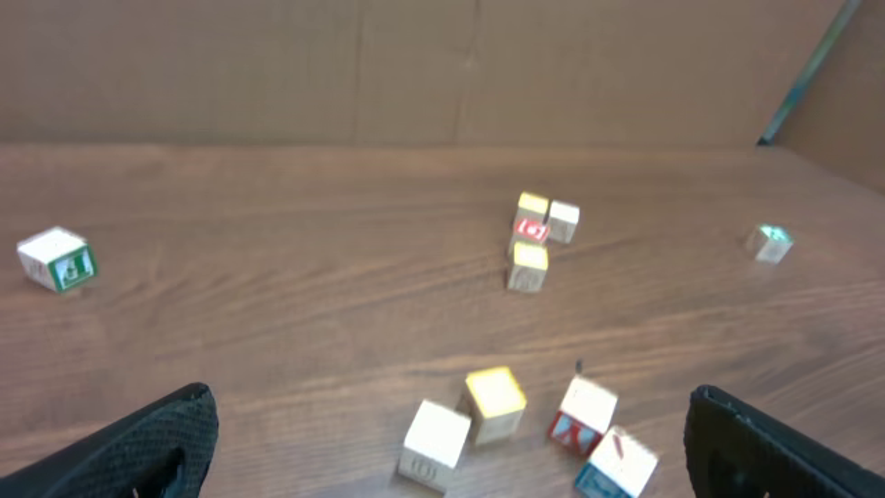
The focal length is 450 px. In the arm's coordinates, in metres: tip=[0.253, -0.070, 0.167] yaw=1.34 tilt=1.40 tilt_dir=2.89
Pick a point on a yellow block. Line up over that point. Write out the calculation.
Yellow block: pixel (494, 399)
Going straight down, the gripper lands: below the image
Gap right in the image: about 0.057 m
Gap up in the image: about 0.113 m
Image right, in the arm's axes = (cos(yaw), sin(yaw)) = (cos(1.34), sin(1.34)) = (0.229, 0.973)
Image up, in the arm's axes = (-sin(yaw), cos(yaw)) = (-0.973, 0.229)
Move = gap right * image right + gap up * image up = 0.057 * (0.229, 0.973) + 0.113 * (-0.973, 0.229) = (-0.097, 0.081) m
Goal = tip + move = (0.253, -0.070) + (-0.097, 0.081) = (0.156, 0.011) m
Length of the move = sqrt((-0.097)^2 + 0.081^2) = 0.126 m
Lined up before the move (within 0.02 m)? 0.126 >= 0.02, so no
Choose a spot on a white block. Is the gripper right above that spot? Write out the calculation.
White block: pixel (436, 441)
Going straight down, the gripper lands: below the image
Gap right in the image: about 0.021 m
Gap up in the image: about 0.080 m
Image right, in the arm's axes = (cos(yaw), sin(yaw)) = (cos(1.34), sin(1.34)) = (0.229, 0.973)
Image up, in the arm's axes = (-sin(yaw), cos(yaw)) = (-0.973, 0.229)
Move = gap right * image right + gap up * image up = 0.021 * (0.229, 0.973) + 0.080 * (-0.973, 0.229) = (-0.073, 0.039) m
Goal = tip + move = (0.253, -0.070) + (-0.073, 0.039) = (0.180, -0.031) m
Length of the move = sqrt((-0.073)^2 + 0.039^2) = 0.083 m
Lined up (within 0.02 m)? 0.083 >= 0.02, so no
